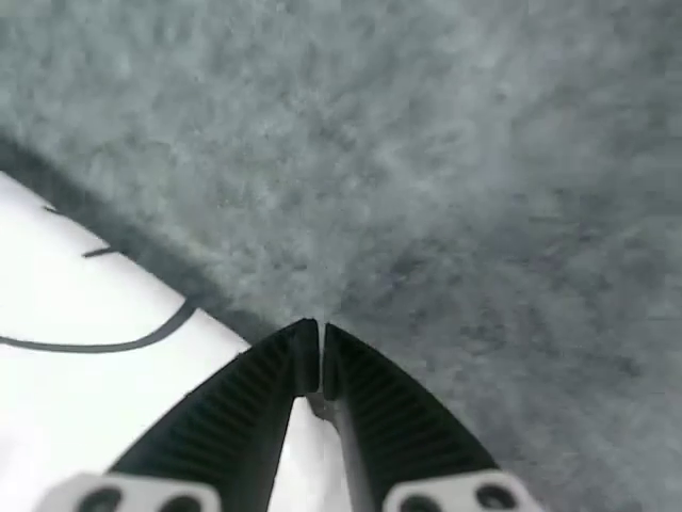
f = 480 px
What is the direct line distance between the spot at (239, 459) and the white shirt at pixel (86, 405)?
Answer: approximately 7.4 cm
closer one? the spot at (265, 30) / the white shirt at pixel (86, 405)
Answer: the spot at (265, 30)
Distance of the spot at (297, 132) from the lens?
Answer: approximately 12.3 cm
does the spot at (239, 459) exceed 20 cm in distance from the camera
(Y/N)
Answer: N
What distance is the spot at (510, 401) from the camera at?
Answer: approximately 15.4 cm
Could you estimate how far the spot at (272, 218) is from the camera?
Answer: approximately 12.9 cm
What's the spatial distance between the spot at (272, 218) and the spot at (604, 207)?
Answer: approximately 9.3 cm
